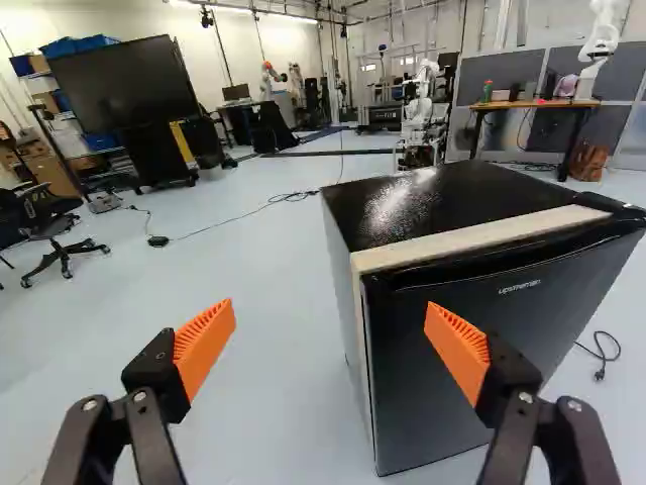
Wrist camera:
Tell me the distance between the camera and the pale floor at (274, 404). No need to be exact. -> Roughly 1.0 m
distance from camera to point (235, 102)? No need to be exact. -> Roughly 6.0 m
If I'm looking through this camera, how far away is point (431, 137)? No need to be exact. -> Roughly 2.7 m
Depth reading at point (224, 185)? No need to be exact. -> Roughly 3.8 m
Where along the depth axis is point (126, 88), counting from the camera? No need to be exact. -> Roughly 3.0 m
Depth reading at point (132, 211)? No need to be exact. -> Roughly 3.3 m
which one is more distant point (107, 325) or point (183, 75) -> Point (183, 75)
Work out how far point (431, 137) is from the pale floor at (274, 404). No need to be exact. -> Roughly 2.9 m
